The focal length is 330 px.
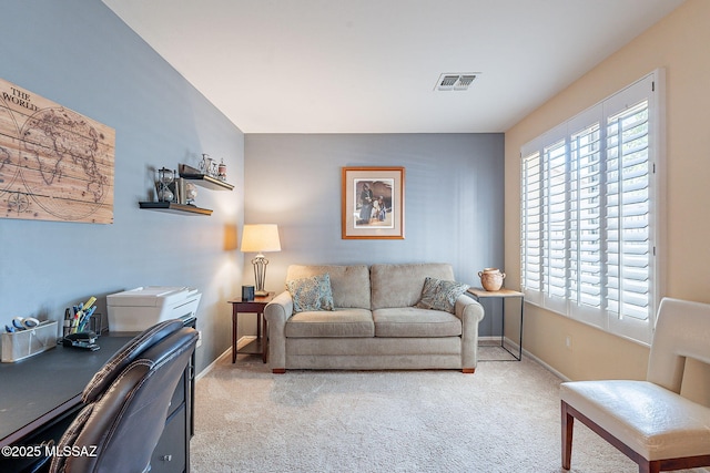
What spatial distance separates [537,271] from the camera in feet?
11.5

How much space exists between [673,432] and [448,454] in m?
1.11

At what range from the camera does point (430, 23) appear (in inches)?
83.2

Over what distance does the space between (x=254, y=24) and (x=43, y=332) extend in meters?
2.01

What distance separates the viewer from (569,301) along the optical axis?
295cm

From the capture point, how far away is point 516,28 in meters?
2.15

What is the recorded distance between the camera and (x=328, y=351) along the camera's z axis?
322 cm

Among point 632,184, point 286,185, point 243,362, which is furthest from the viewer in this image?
point 286,185

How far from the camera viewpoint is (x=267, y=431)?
2.26 m

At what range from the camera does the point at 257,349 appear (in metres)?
3.69

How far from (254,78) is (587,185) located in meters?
2.87

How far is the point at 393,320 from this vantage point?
327 centimetres

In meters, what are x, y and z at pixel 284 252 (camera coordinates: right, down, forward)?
(-0.90, 0.20, 4.26)

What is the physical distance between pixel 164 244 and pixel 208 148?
118 centimetres

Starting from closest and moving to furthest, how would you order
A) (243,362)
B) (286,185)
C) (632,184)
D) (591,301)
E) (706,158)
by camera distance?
(706,158), (632,184), (591,301), (243,362), (286,185)

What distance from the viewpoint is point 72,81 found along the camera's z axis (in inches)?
68.7

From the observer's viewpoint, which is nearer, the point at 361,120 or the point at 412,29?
the point at 412,29

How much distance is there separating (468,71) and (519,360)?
2921mm

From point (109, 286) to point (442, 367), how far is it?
2797 millimetres

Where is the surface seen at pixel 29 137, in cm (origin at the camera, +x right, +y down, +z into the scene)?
(-146, -44, 150)

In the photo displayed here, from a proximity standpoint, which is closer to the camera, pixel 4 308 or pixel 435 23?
pixel 4 308

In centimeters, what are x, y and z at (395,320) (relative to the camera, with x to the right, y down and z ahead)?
(40, 83, 327)
